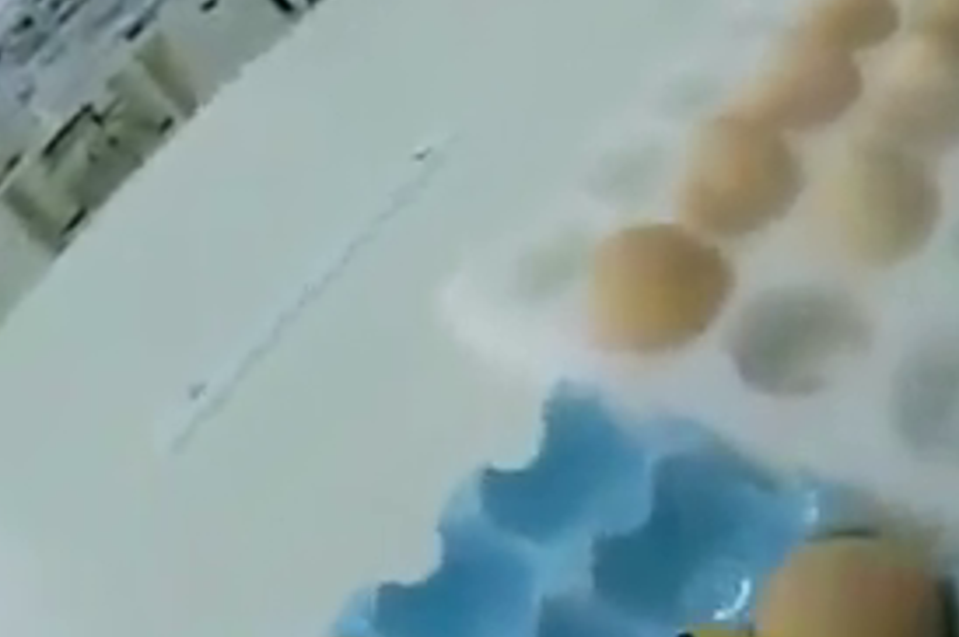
Find the distance between the tan egg at (659, 278) and the camera. Report lengths in cm.
Answer:
21.3 cm
Edge to edge, how wide is the tan egg at (659, 278)? Report lengths in cm.
Answer:
4.2 cm
